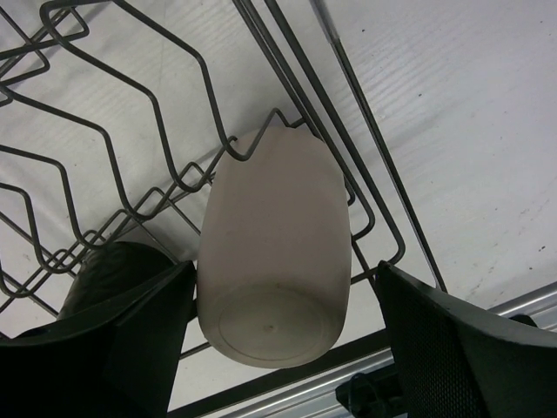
the cream-beige mug near (274, 252) depth value: 0.117 m
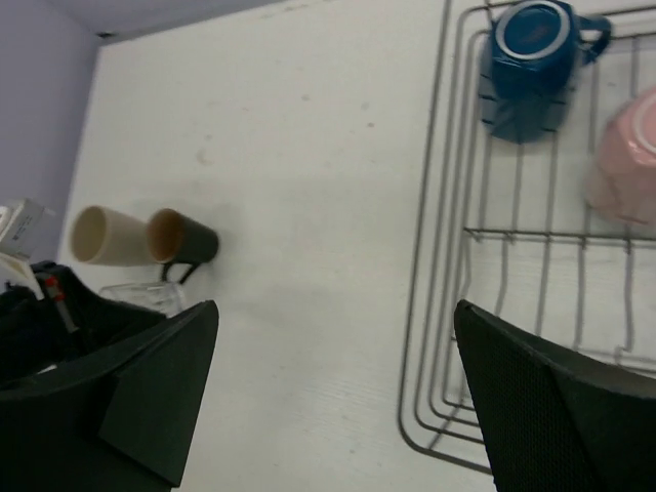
the blue mug near (527, 64) depth value: 0.292 m
